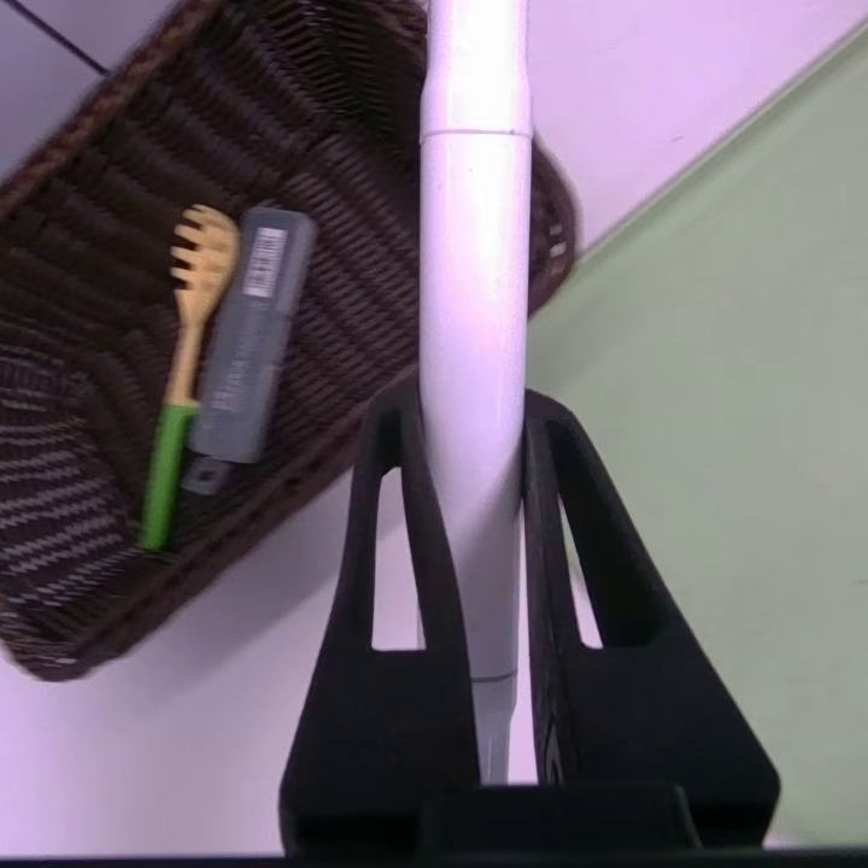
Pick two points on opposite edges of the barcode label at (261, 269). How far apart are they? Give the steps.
Actual size ~ 3.5 cm
Endpoints: (255, 297), (272, 229)
Size in the image = sqrt((272 - 255)**2 + (297 - 229)**2) = 70 px
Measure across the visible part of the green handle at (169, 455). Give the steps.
Actual size ~ 7.5 cm
Endpoints: (147, 548), (181, 405)
Size in the image = sqrt((181 - 147)**2 + (548 - 405)**2) = 147 px
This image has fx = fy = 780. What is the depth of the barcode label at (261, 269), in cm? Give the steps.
Depth = focal length * actual size / size in the image = 780 * 3.5 / 70 = 39.0 cm
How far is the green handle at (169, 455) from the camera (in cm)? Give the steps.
Depth = focal length * actual size / size in the image = 780 * 7.5 / 147 = 39.8 cm
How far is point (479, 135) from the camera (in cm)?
11.0
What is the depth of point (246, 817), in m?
0.40
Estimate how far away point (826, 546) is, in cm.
31.7
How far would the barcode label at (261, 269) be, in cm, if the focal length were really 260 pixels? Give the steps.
Depth = focal length * actual size / size in the image = 260 * 3.5 / 70 = 13.0 cm
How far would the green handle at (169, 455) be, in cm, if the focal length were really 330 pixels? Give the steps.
Depth = focal length * actual size / size in the image = 330 * 7.5 / 147 = 16.8 cm
